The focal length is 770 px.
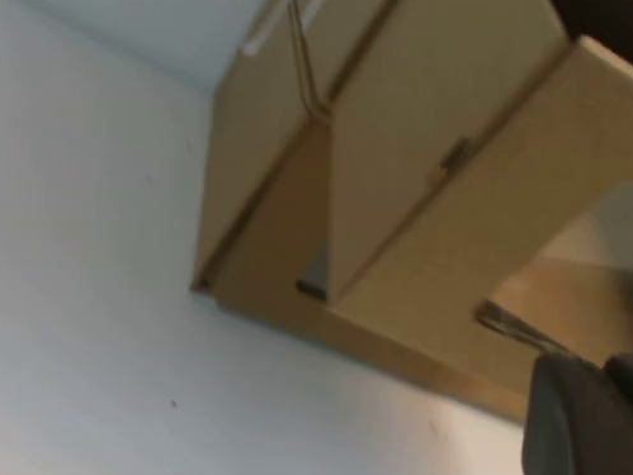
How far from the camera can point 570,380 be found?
0.10 m

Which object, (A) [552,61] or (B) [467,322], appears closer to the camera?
(A) [552,61]

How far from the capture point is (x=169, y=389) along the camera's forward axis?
35.0 cm

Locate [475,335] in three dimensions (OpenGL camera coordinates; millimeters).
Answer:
(56, -35, -274)

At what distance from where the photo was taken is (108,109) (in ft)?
1.78

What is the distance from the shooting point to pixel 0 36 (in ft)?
1.79

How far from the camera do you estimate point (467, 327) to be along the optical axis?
27.1 centimetres

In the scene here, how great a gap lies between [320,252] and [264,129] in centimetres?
8.0

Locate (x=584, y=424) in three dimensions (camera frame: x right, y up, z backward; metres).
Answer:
(0.031, -0.022, -0.091)

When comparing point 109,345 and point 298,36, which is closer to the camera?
point 109,345

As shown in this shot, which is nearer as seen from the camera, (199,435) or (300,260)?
(199,435)

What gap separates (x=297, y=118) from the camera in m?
0.38

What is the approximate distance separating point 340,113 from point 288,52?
0.13m

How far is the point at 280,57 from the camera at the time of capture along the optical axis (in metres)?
0.48

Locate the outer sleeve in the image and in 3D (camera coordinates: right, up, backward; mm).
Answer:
(280,100), at (-20, 76, -429)

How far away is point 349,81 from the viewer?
0.37m
